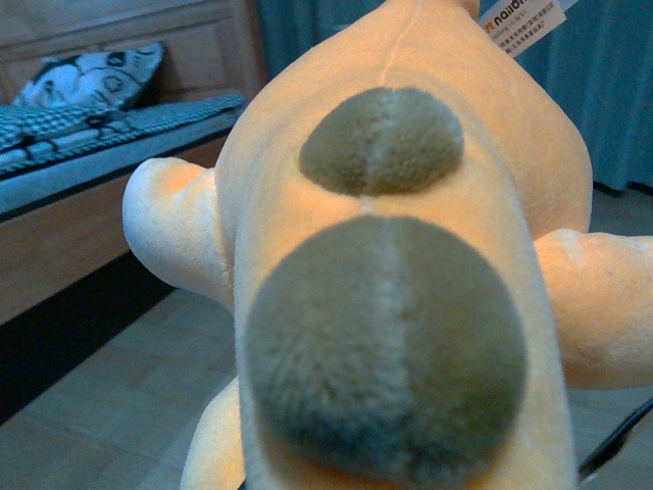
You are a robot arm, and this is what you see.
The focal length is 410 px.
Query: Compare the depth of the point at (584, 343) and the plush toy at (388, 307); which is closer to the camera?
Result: The plush toy at (388, 307)
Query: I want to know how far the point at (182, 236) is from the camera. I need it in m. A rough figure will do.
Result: 0.12 m
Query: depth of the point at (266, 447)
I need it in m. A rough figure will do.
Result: 0.06 m
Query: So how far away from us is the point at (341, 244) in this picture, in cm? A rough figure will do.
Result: 6 cm
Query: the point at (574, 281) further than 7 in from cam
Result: Nope
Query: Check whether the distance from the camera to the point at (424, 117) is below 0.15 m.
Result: Yep
